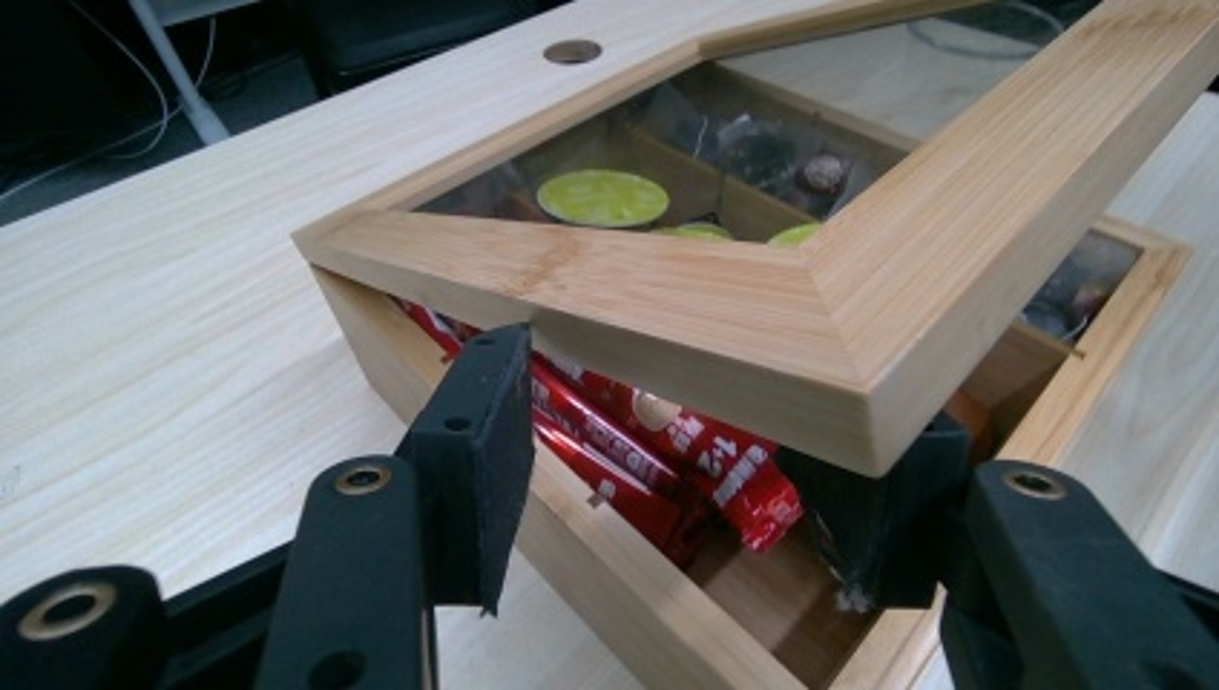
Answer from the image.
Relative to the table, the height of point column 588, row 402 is seven centimetres.
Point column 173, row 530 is zero centimetres above the table.
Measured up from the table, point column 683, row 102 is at eight centimetres.
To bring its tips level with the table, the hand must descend thirteen centimetres.
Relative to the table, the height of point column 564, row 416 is seven centimetres.
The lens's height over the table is twenty-two centimetres.
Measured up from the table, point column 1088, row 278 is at six centimetres.
